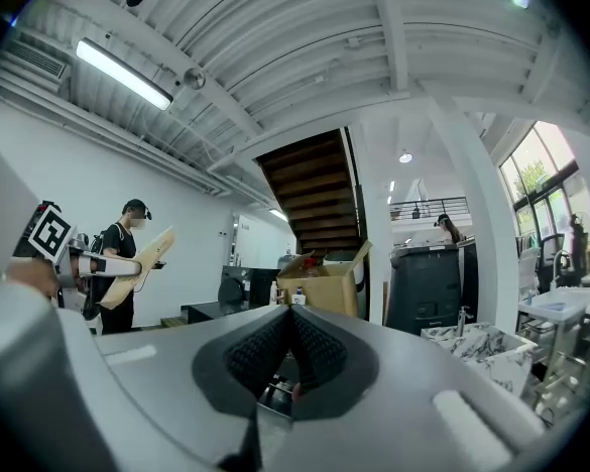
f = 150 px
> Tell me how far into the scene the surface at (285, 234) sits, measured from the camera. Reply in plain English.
About 4.78 m from the camera.
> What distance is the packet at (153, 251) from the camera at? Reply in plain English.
Around 0.23 m.
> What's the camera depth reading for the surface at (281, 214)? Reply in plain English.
I'd say 3.89 m.
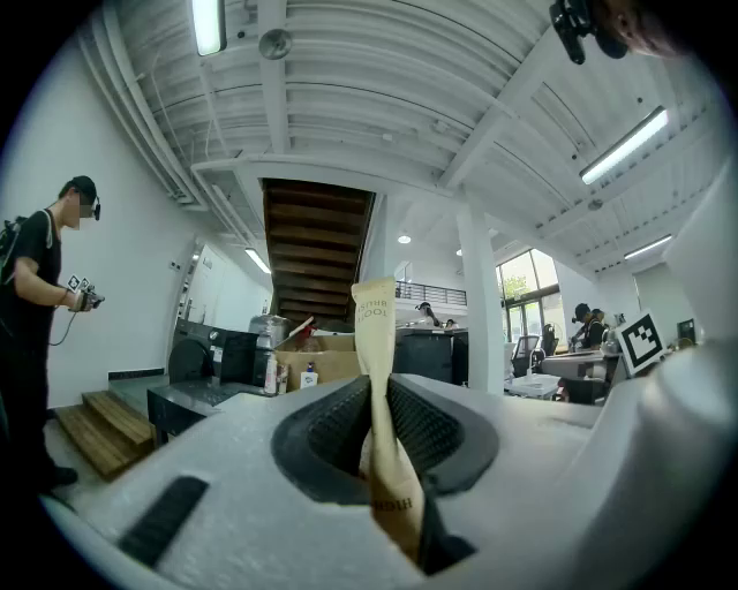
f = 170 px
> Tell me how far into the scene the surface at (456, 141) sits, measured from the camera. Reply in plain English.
About 1.20 m from the camera.
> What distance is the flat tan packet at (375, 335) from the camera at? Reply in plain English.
Around 0.12 m.
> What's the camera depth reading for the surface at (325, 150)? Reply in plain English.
I'd say 1.37 m.
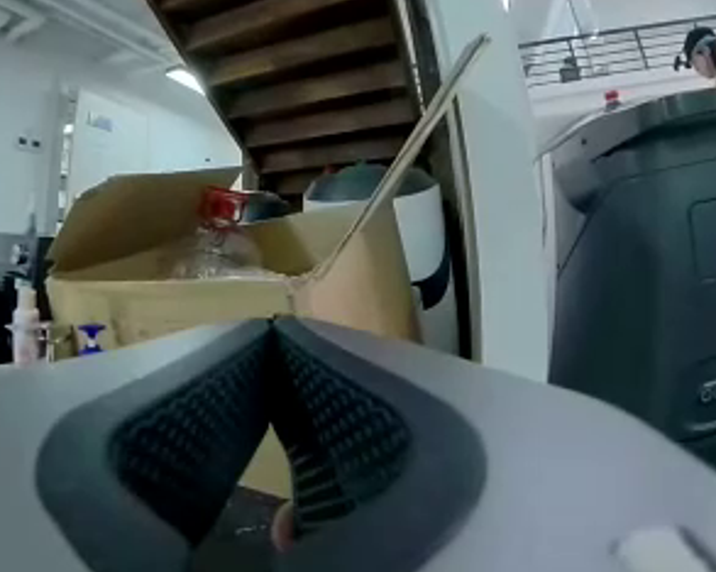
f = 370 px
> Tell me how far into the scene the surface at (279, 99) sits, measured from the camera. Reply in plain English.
About 1.96 m from the camera.
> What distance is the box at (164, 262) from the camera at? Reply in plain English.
Around 0.86 m.
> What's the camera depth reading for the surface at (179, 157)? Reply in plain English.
I'd say 3.20 m.
